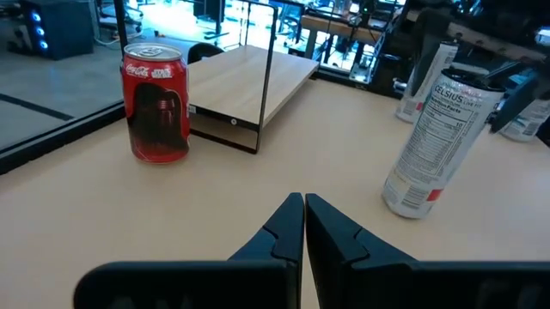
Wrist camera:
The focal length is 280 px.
Operator: From the camera's spot, on which side of the red can near (153, 69) should I tell someone to look for the white can near (461, 102), right or left?
Robot: right
Operator: Which is nearer the left edge of the frame, the red can near (153, 69) or the white can near (461, 102)?
Robot: the red can
